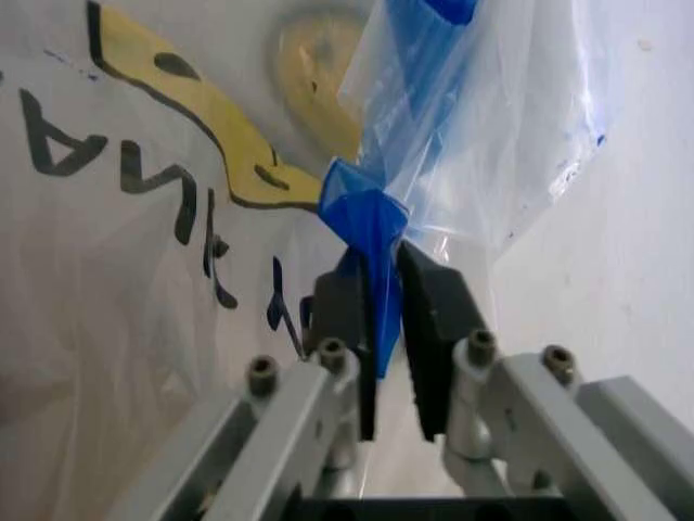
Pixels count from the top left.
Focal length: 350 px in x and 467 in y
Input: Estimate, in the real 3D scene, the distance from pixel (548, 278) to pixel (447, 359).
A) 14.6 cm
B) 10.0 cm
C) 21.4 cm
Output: C)
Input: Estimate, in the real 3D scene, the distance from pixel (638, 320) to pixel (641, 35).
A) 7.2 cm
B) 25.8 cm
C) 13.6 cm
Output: C)
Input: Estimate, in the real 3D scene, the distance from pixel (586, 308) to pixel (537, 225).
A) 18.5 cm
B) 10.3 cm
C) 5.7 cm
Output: C)
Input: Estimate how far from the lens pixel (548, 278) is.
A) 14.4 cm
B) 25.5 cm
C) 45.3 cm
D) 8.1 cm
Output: B)
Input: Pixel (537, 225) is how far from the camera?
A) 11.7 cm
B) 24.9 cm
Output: B)
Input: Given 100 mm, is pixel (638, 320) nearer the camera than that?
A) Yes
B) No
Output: B)
